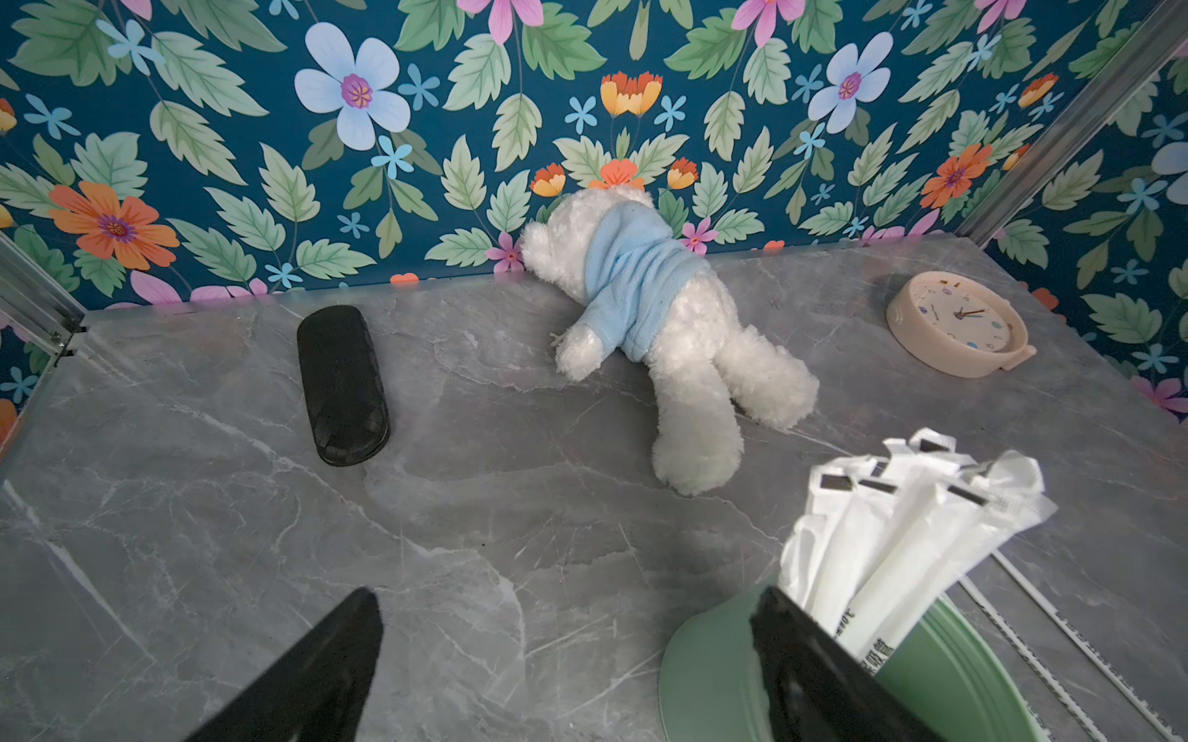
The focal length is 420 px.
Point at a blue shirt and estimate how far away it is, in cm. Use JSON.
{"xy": [641, 266], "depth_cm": 36.7}
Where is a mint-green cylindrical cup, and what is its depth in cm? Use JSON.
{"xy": [942, 673], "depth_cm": 18.2}
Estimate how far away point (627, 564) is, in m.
0.327
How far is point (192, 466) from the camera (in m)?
0.347
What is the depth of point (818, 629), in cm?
7.8
